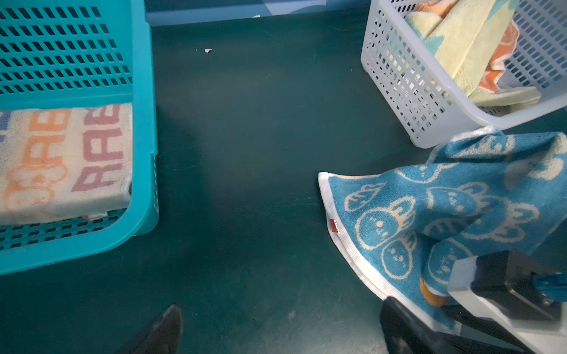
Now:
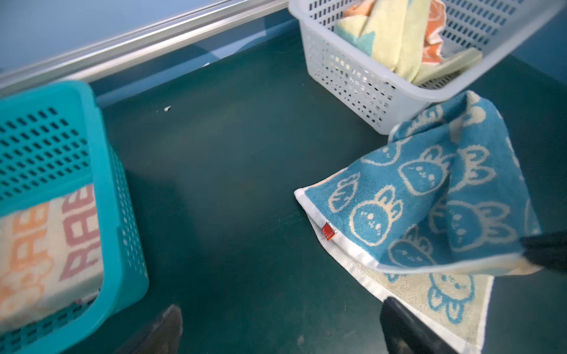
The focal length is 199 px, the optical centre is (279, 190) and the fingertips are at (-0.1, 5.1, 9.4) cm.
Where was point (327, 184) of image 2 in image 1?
[352, 182]
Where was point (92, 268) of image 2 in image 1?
[108, 189]
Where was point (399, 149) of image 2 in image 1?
[438, 172]
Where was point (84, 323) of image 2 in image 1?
[104, 237]
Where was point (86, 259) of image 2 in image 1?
[102, 178]
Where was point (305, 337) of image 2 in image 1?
[297, 314]
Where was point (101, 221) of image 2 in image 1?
[135, 143]
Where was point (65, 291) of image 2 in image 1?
[76, 203]
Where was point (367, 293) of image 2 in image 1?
[364, 288]
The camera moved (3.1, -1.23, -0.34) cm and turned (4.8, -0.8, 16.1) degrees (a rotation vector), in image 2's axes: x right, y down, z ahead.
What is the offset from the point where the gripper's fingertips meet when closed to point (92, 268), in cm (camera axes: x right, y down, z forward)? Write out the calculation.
Same point in image 1: (108, 189)
Lens distortion: small
With the camera's turn undone = (108, 189) rotated by (-4.8, 0.8, -16.1) degrees = (119, 253)
Shift in x = 119 - 92 = 27 px
Pixels from centre = 119 - 279 = -160 px
Depth = (focal length * move right - pixels from centre * move ahead) / shift = (199 * 3.1 - (-160) * (-0.34)) / 27 = (616.9 - 54.4) / 27 = 562.5 / 27 = 20.8 cm
Right of the camera ≈ -19.7 cm
Down from the camera ≈ 7.6 cm
From the fingertips = (right, down, depth) - fingertips = (-19.7, 7.6, 20.8) - (-0.1, 5.1, 9.4) = (-19.6, 2.5, 11.4) cm
Would the fingertips close on that exact spot? no
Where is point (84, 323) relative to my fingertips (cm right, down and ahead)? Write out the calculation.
Same point in image 1: (104, 237)
Lens distortion: small
With the camera's turn undone = (104, 237) rotated by (-4.8, 0.8, -16.1) degrees = (126, 302)
Shift in x = 126 - 84 = 42 px
Pixels from centre = 126 - 279 = -153 px
Depth = (focal length * move right - pixels from centre * move ahead) / shift = (199 * 3.1 - (-153) * (-0.34)) / 42 = (616.9 - 52.02) / 42 = 564.88 / 42 = 13.4 cm
Right of the camera ≈ -13.3 cm
Down from the camera ≈ 8.4 cm
From the fingertips = (right, down, depth) - fingertips = (-13.3, 8.4, 13.4) - (-0.1, 5.1, 9.4) = (-13.2, 3.3, 4.0) cm
Would the fingertips close on that exact spot? no
